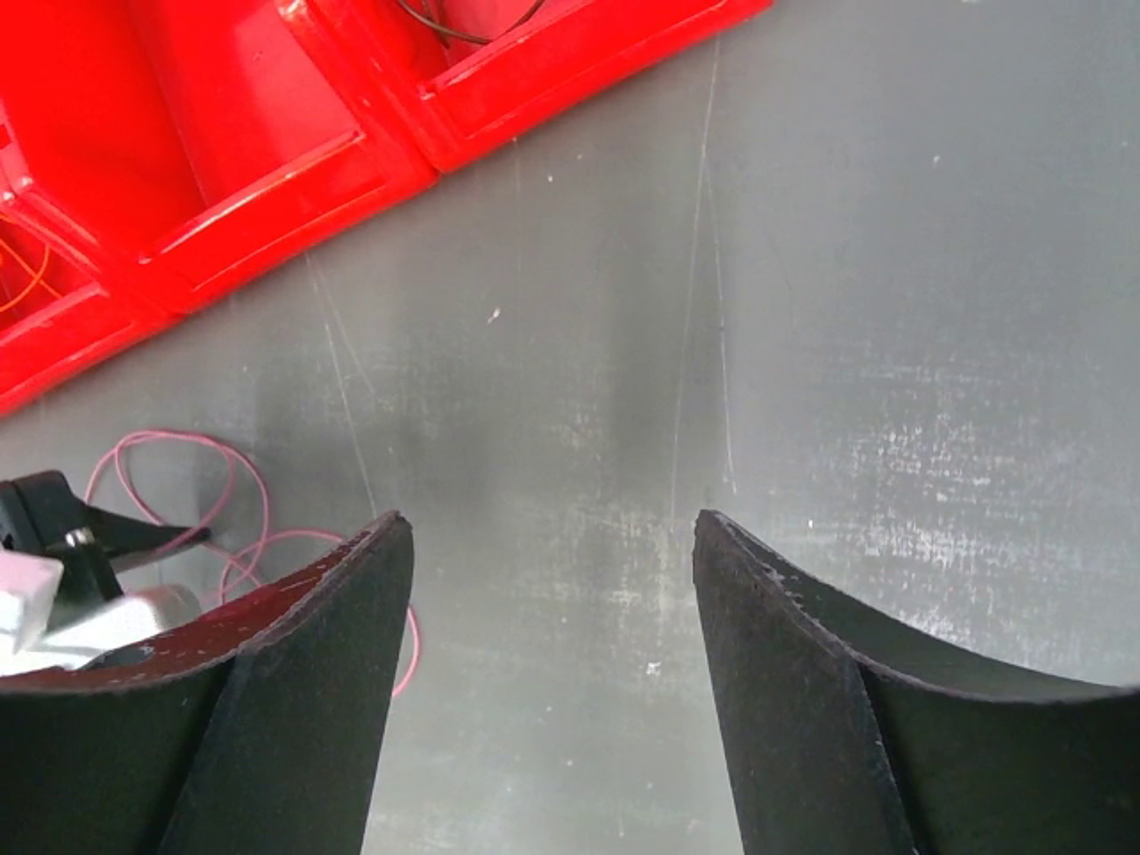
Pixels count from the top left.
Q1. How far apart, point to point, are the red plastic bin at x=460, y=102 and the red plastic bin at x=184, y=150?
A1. Approximately 0.148 metres.

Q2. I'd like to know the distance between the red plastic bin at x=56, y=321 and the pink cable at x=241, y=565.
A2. About 0.124 metres, straight-line.

